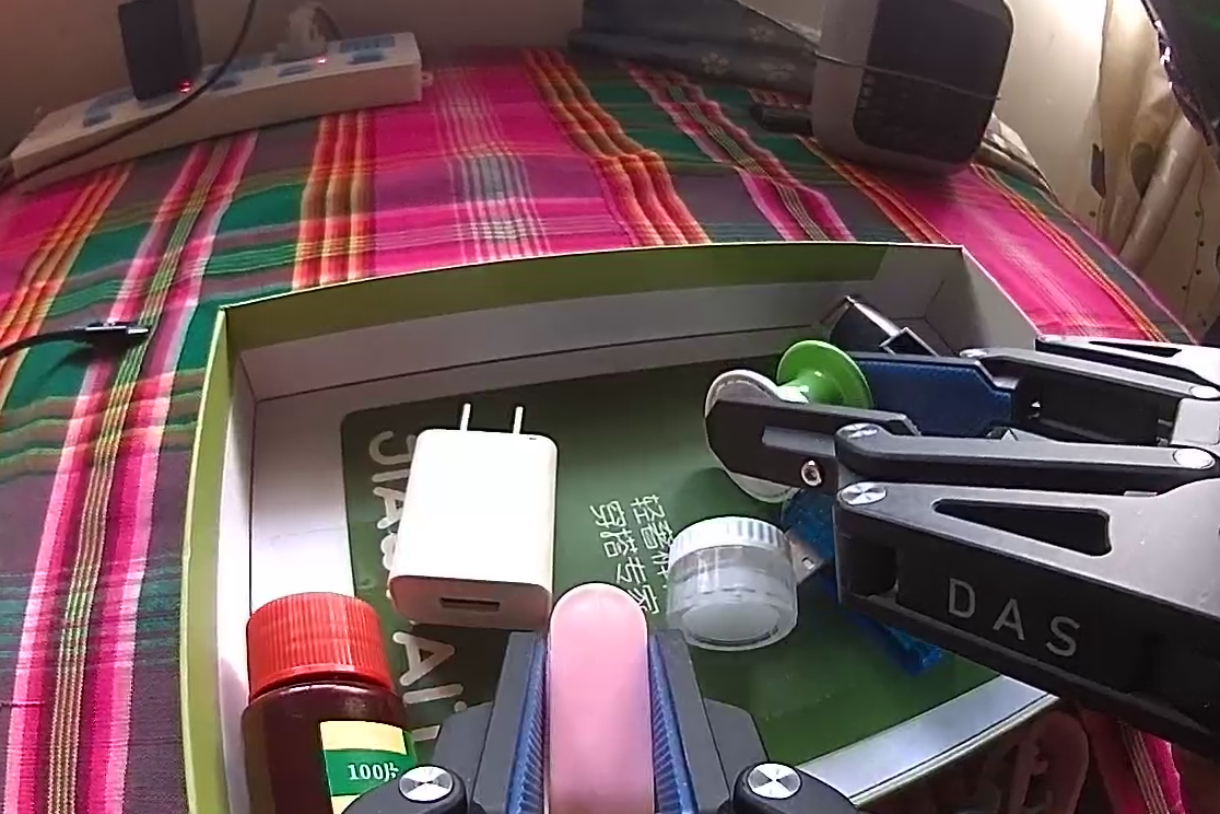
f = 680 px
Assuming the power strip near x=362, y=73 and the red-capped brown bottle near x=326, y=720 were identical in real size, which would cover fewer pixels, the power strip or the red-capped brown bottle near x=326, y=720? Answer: the power strip
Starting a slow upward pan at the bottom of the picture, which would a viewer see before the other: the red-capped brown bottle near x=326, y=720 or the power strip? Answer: the red-capped brown bottle
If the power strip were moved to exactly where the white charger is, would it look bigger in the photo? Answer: yes
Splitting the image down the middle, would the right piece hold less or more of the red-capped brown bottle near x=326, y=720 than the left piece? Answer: less
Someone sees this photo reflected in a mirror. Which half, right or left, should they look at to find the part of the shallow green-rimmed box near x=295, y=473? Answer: right
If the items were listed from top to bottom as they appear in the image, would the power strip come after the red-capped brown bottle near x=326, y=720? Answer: no
